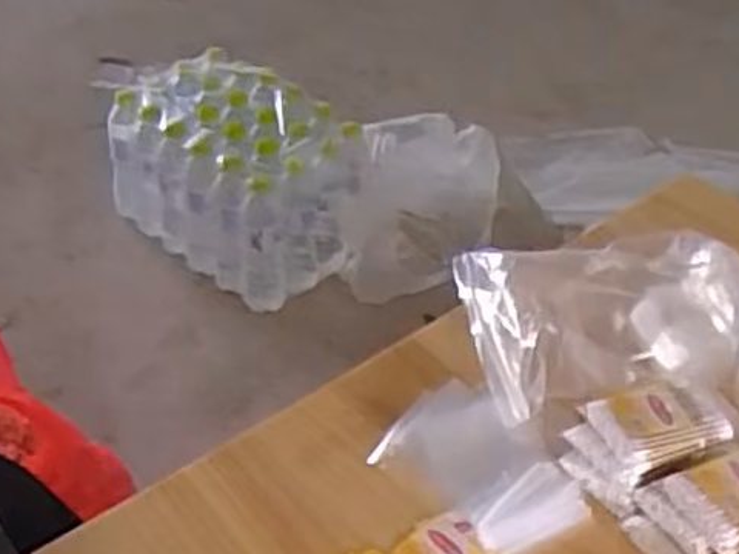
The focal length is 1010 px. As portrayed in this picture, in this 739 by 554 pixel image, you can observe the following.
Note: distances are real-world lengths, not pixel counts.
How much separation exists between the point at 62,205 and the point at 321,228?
20.28 inches

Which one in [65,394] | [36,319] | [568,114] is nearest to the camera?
[65,394]

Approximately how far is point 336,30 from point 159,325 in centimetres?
96.4

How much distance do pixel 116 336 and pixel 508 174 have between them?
0.783 metres

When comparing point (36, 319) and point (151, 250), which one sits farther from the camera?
point (151, 250)

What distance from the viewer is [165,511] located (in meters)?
0.658

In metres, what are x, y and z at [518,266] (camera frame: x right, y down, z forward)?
(0.117, -0.008, 0.802)

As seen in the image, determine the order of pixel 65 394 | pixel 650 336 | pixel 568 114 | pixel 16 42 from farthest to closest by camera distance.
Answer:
1. pixel 16 42
2. pixel 568 114
3. pixel 65 394
4. pixel 650 336

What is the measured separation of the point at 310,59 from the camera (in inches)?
83.67

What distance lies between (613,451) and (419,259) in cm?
103.5

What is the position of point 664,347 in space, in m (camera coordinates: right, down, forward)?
(0.214, 0.051, 0.739)

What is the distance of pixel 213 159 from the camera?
59.16 inches

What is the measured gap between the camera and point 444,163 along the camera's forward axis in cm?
161.0

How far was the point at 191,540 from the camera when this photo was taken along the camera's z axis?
2.096 ft

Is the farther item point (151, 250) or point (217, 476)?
point (151, 250)

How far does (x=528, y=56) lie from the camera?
2.261m

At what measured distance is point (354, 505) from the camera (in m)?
0.658

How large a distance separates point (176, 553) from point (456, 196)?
1091 millimetres

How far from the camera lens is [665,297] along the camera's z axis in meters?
0.764

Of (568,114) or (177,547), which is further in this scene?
(568,114)

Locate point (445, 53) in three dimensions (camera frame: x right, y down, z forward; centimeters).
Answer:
(16.8, -49.4, 223.6)

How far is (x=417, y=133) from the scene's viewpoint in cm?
168.5

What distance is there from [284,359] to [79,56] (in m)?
1.041
